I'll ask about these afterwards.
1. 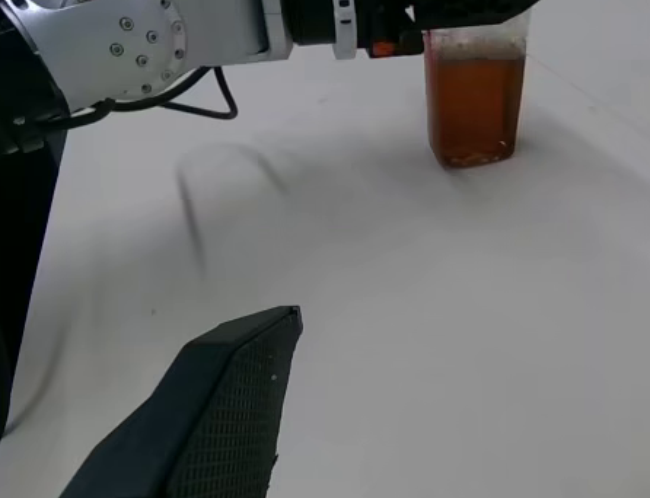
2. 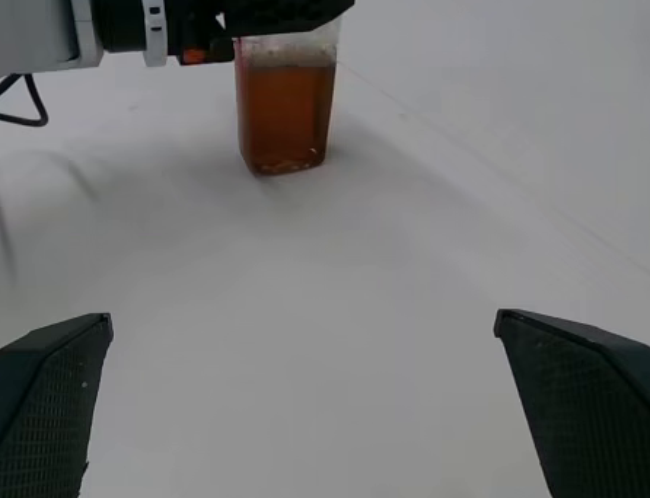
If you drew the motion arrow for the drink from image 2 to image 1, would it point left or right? right
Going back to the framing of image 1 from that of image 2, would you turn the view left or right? left
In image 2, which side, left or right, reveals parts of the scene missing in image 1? right
